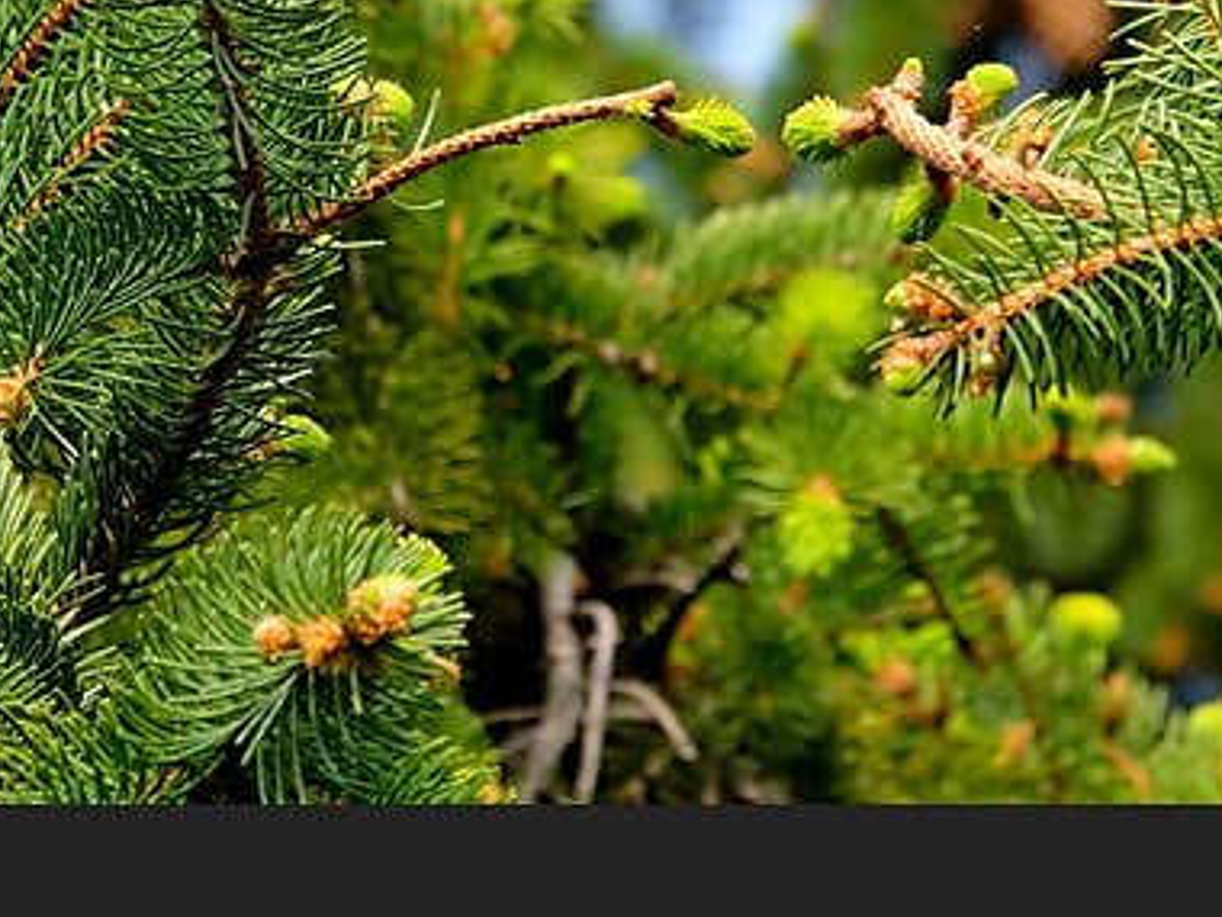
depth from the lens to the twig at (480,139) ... 77 centimetres
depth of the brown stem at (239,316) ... 79 centimetres
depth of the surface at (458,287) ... 109 centimetres
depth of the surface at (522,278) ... 113 centimetres
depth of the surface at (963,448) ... 111 centimetres
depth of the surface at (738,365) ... 113 centimetres
